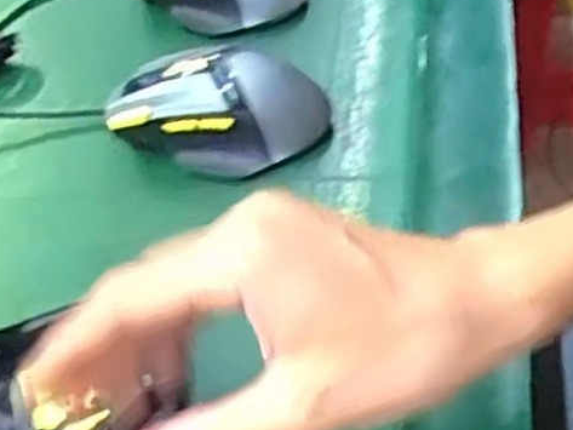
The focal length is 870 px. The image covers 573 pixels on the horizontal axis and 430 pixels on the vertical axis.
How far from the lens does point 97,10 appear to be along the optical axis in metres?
0.57

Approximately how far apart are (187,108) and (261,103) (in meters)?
0.04

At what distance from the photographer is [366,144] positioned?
462 mm

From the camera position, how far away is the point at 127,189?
0.47 metres

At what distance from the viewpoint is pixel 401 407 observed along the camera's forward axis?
26.1cm

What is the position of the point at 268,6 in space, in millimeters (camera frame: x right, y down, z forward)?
(-11, -128, 533)

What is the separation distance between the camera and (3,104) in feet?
1.71

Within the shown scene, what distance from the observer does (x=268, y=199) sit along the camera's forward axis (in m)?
0.29

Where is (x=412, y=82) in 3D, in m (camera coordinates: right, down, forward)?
(0.072, -0.076, 0.492)

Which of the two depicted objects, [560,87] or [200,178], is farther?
[560,87]

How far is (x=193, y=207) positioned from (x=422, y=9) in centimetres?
19.0

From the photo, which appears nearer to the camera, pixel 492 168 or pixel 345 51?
pixel 492 168

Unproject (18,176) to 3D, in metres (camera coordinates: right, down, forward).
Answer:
(-0.145, -0.022, 0.490)

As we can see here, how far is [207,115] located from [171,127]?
0.85 inches

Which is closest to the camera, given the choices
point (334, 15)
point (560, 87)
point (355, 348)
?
point (355, 348)

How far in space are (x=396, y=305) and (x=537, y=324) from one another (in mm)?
49

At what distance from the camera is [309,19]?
53.4 cm

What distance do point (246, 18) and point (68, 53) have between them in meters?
0.12

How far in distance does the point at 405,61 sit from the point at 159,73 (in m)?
0.14

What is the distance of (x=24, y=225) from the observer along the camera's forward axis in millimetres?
466

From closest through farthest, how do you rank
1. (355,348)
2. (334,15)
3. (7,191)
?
(355,348), (7,191), (334,15)

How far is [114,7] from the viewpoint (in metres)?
0.56

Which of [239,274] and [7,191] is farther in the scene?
[7,191]
